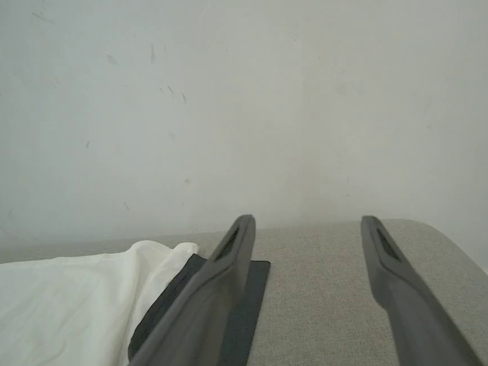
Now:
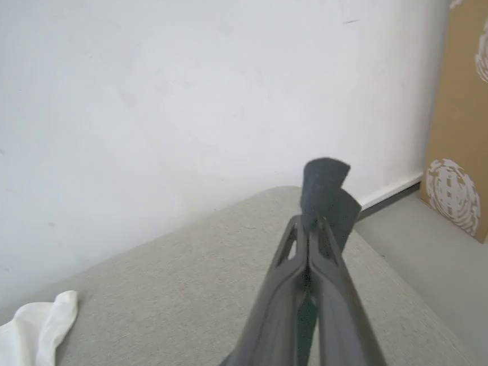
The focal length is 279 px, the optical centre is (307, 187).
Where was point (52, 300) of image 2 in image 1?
[171, 246]
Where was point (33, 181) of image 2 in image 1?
[194, 134]
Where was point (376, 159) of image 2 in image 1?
out of view
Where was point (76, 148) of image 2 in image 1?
[243, 117]
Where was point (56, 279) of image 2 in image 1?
[164, 233]
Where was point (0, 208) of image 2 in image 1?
[155, 148]
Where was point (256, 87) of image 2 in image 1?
[419, 112]
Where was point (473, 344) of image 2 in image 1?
out of view
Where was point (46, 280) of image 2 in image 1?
[153, 233]
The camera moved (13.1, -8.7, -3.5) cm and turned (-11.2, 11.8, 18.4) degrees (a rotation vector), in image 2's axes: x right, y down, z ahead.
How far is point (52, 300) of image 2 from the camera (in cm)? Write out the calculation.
Match in image 1: (171, 246)
Lens distortion: too large to triangulate
Depth ≈ 40.6 cm
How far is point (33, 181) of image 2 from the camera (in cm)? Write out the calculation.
Match in image 1: (194, 134)
Lens distortion: too large to triangulate
Depth ≈ 44.5 cm
